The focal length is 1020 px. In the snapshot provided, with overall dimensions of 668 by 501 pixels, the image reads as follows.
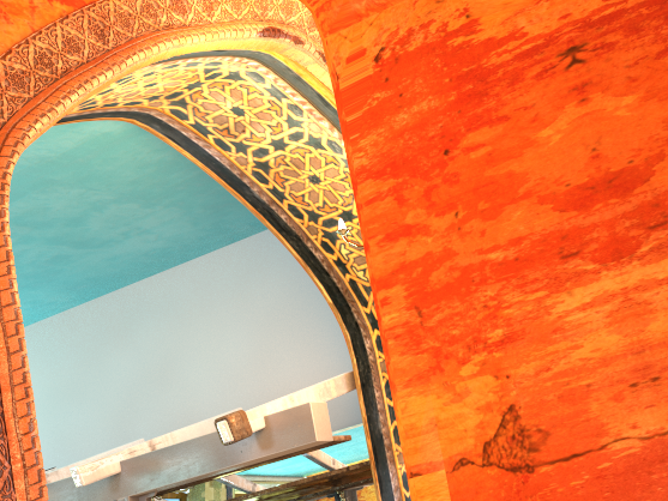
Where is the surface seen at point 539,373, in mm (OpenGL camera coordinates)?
(389, -234, -1958)

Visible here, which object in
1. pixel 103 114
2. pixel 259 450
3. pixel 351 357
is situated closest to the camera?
pixel 103 114

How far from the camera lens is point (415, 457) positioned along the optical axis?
83.0 inches

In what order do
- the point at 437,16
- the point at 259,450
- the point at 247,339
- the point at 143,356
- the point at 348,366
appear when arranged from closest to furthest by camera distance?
the point at 437,16 → the point at 259,450 → the point at 348,366 → the point at 247,339 → the point at 143,356

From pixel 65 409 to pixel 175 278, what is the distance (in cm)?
175

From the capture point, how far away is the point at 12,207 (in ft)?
26.1

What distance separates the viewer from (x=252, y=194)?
7.23 metres

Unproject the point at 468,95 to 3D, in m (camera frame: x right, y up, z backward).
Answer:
(0.27, 0.32, -2.15)

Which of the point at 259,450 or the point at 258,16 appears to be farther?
the point at 259,450

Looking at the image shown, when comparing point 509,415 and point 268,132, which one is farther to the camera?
point 268,132

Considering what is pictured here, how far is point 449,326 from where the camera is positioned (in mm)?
2101

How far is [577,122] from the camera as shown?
1.99m

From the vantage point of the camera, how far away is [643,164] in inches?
74.4

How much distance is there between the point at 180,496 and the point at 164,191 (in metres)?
2.82

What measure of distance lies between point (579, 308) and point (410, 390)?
1.36 ft

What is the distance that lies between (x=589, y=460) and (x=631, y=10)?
2.83 ft

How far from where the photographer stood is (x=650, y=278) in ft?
6.05

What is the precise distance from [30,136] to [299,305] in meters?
4.56

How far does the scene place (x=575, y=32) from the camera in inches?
79.6

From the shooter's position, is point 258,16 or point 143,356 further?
point 143,356

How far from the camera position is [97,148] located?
7.19 meters

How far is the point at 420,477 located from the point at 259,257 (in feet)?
23.3

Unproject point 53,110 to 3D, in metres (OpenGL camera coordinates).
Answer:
(-1.07, 0.52, -4.56)
